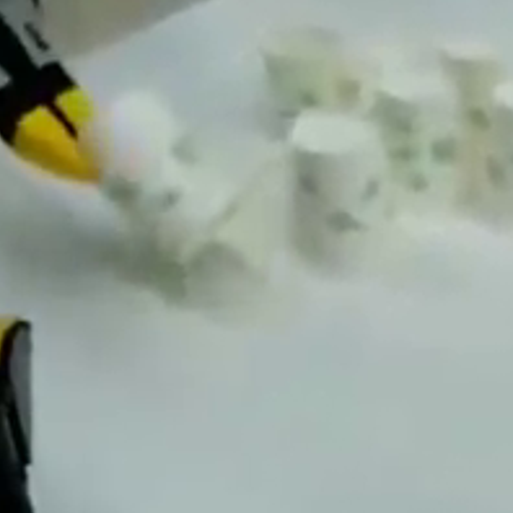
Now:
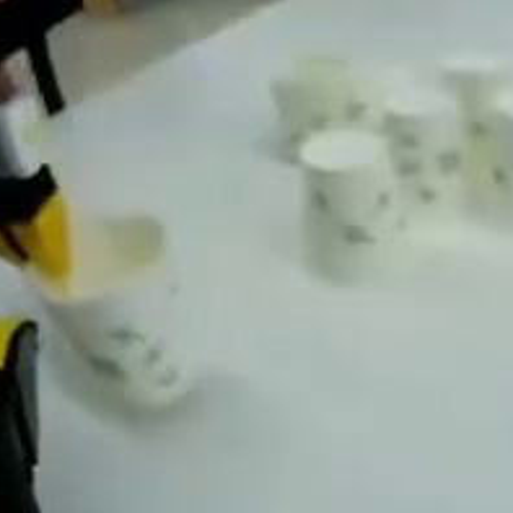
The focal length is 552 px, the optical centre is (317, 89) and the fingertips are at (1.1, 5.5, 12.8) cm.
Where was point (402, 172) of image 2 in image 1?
[394, 158]
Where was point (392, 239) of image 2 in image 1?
[381, 228]
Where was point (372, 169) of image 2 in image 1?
[363, 155]
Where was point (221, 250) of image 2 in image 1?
[205, 226]
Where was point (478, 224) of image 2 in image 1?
[471, 217]
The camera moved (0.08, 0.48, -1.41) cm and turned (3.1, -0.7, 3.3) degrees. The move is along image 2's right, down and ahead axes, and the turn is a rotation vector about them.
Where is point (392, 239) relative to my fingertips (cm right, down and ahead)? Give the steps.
In image 1: (381, 228)
Lens distortion: too large to triangulate
Depth by eye ≈ 32.1 cm
Right of the camera ≈ 4.5 cm
Down from the camera ≈ 9.0 cm
From the fingertips = (right, down, depth) - fingertips = (4.5, 9.0, 32.1) - (1.1, 5.5, 12.8) = (3.4, 3.5, 19.3) cm
Between the fingers? no
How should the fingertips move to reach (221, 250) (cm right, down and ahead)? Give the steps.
In image 1: (205, 226)
Lens distortion: too large to triangulate
Depth by eye ≈ 37.6 cm
Right of the camera ≈ -6.9 cm
Down from the camera ≈ 11.4 cm
From the fingertips = (right, down, depth) - fingertips = (-6.9, 11.4, 37.6) - (1.1, 5.5, 12.8) = (-8.0, 5.9, 24.8) cm
Between the fingers? no
